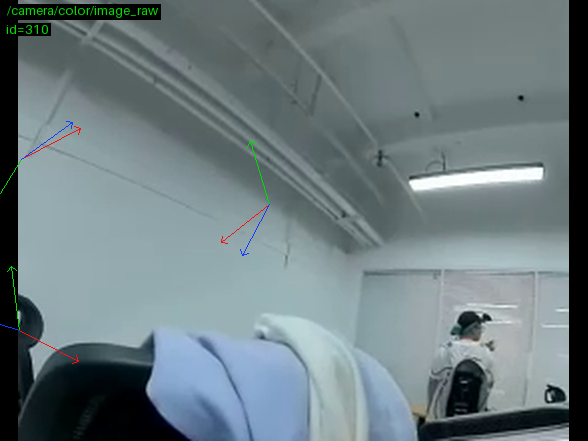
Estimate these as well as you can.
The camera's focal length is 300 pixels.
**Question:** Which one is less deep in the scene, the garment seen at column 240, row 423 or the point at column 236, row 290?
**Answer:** That's the garment seen at column 240, row 423.

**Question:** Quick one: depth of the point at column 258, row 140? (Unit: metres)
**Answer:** The depth is 2.47m.

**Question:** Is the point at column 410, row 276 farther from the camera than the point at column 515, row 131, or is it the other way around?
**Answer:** I'd go with the point at column 410, row 276.

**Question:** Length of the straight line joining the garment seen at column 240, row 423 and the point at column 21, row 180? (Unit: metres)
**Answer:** Looks like 2.11m.

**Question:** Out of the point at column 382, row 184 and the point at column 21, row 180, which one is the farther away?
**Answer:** Probably the point at column 382, row 184.

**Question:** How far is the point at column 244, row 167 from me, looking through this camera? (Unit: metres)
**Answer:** Close to 2.97m.

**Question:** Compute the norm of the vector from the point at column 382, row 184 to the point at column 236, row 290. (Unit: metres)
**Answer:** Close to 2.49m.

